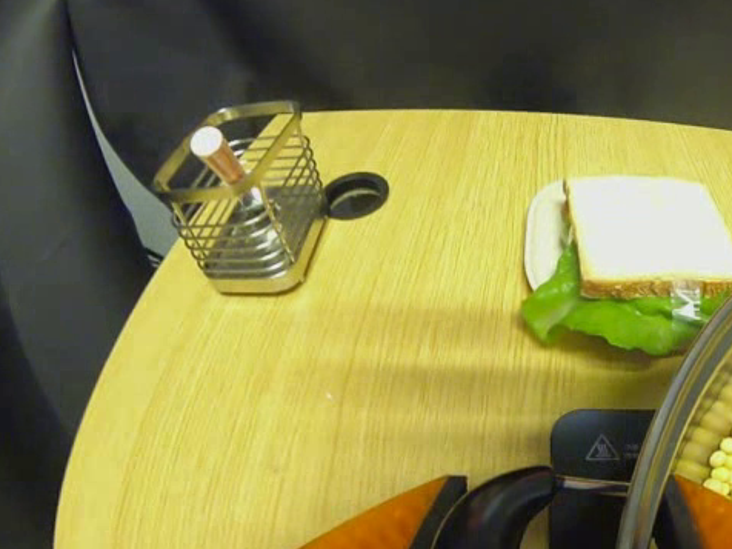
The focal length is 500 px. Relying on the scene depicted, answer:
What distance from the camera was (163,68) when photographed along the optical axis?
21.29 inches

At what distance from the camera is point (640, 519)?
0.091m

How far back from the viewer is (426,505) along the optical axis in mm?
124

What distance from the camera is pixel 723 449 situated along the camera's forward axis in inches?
5.22

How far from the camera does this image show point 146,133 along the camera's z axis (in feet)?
2.049

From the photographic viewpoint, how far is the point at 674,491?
0.331ft

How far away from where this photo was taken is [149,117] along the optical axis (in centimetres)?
60.7

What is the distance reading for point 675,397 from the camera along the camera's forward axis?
103mm

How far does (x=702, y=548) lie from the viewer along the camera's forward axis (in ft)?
0.244
